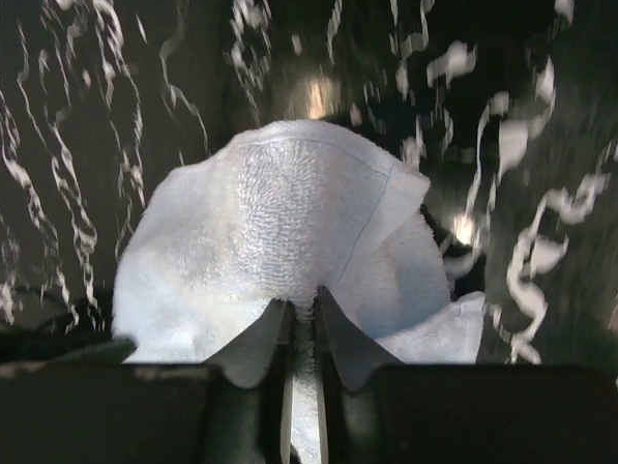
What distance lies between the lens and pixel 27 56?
0.941 ft

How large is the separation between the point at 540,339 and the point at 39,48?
0.373 meters

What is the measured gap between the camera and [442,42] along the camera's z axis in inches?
7.63

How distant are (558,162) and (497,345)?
0.110 m

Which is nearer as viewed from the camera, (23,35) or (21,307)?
(23,35)

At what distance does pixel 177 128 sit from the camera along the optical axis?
0.264m

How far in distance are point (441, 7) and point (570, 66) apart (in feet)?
0.208

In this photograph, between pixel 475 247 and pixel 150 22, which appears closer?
pixel 475 247

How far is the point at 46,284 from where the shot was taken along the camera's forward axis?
0.378m

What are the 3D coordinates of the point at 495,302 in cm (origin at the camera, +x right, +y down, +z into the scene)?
(10.6, 4.0, 22.8)

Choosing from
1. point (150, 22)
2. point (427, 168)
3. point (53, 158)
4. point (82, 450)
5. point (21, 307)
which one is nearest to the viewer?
point (82, 450)

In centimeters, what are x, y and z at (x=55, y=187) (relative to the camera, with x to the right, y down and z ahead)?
(-20.5, -3.6, 32.6)

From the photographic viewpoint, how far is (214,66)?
9.43 inches

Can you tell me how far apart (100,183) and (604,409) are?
0.333m

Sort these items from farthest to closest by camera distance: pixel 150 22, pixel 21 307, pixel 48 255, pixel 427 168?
pixel 21 307
pixel 48 255
pixel 150 22
pixel 427 168

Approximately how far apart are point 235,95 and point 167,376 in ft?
0.753

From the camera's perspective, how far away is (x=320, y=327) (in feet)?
0.345

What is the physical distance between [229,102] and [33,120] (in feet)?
0.572

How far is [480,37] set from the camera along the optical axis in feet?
0.616

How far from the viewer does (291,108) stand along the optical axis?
23.2 centimetres

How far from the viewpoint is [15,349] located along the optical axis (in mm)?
221

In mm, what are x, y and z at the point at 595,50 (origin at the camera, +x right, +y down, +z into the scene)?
(123, -78, 175)

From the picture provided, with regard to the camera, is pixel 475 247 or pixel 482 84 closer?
pixel 482 84
